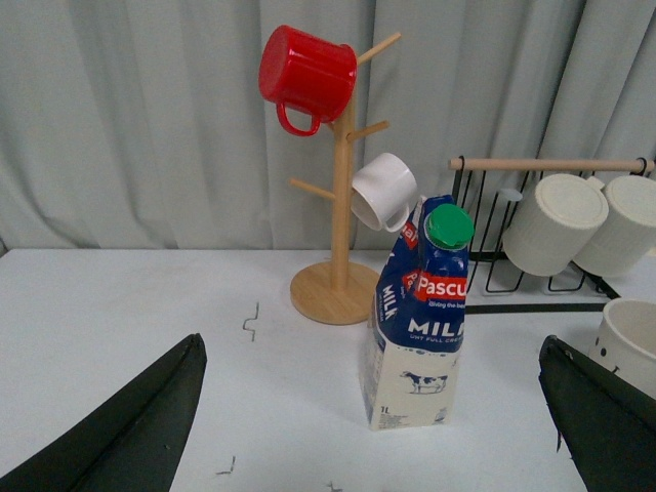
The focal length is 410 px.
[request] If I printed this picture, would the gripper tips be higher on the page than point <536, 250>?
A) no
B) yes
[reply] A
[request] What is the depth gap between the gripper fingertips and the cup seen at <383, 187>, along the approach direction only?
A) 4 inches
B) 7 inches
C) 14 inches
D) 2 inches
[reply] C
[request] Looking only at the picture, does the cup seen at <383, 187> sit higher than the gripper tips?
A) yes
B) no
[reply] A
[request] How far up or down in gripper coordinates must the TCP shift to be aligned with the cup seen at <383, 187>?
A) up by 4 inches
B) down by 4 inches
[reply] B
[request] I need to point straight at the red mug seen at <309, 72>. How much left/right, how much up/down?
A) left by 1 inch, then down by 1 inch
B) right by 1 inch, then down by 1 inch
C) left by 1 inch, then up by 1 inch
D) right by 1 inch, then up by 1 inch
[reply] C
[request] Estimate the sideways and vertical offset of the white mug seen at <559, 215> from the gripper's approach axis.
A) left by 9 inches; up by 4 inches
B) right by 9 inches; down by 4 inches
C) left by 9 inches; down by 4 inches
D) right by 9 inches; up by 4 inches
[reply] B
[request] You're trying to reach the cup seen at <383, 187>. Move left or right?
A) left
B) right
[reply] B
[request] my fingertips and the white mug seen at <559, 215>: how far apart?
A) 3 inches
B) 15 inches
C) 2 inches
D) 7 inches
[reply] B
